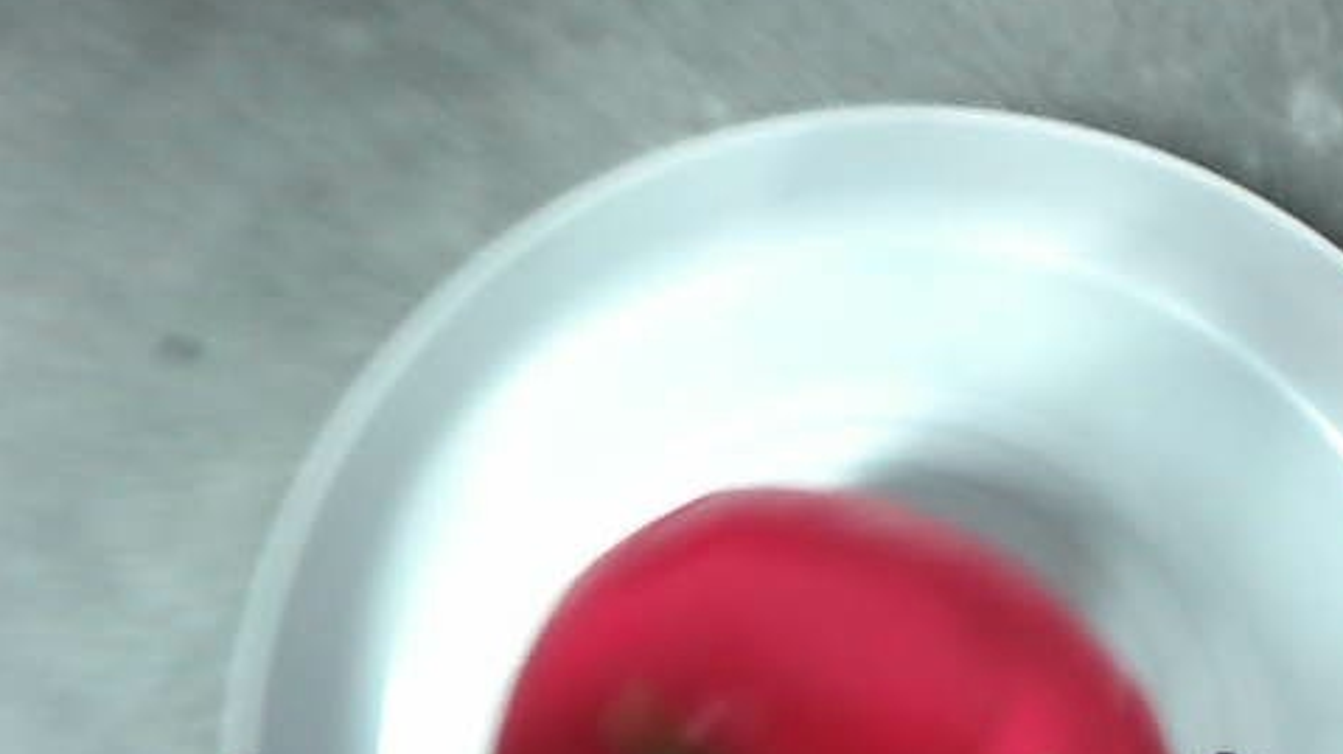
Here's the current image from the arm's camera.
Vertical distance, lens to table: 18.9 cm
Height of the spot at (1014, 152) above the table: 1.6 cm
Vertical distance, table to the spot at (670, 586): 6.6 cm
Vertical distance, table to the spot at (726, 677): 7.0 cm
